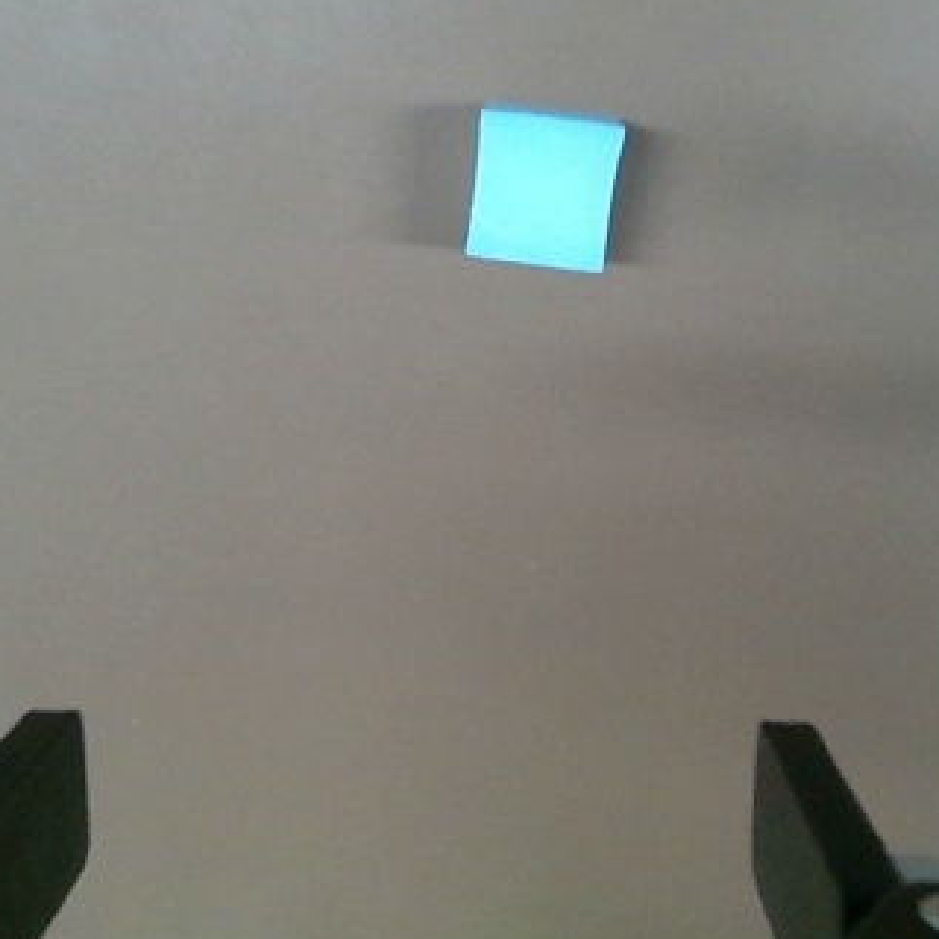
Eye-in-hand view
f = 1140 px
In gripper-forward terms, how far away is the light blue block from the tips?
31.4 cm
